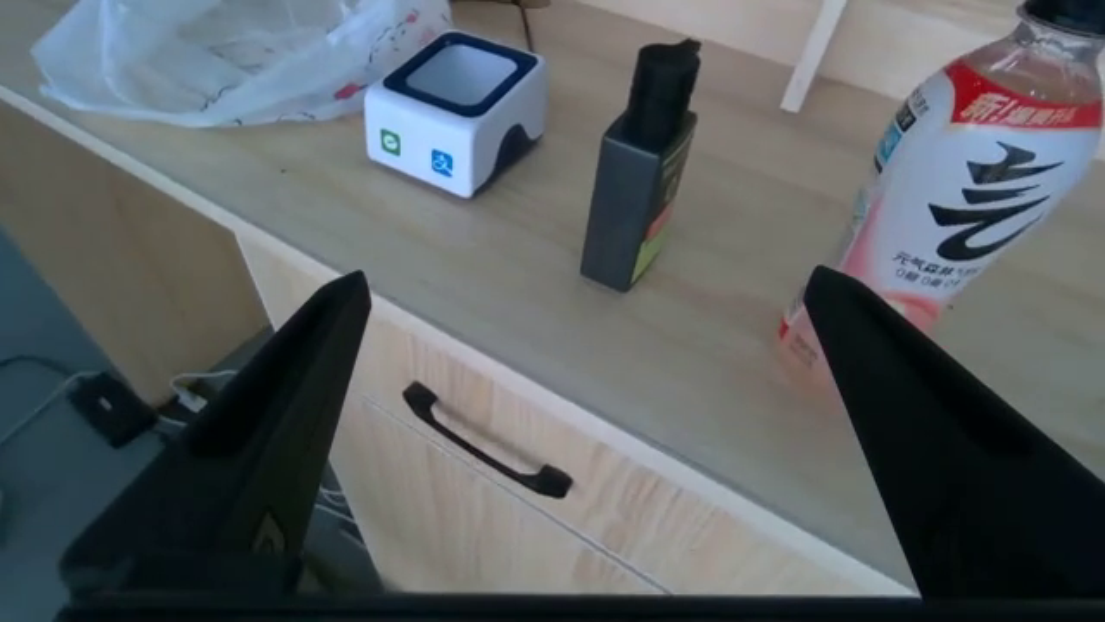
Query: To tow the tall pink drink bottle near [967, 190] farther from the upright dark pump bottle near [643, 173], which way should the robot drag it, right or left?
Result: right
Query: Which way should I push the upright dark pump bottle near [643, 173] to get it closer to the tall pink drink bottle near [967, 190]: right or left, from the camera's view?
Result: right
